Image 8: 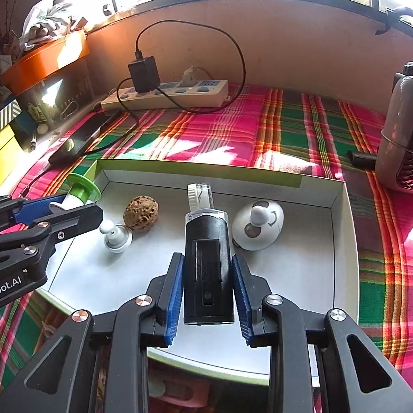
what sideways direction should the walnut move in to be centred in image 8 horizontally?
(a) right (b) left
a
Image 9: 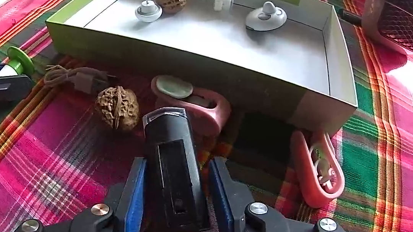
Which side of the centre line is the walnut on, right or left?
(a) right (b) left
b
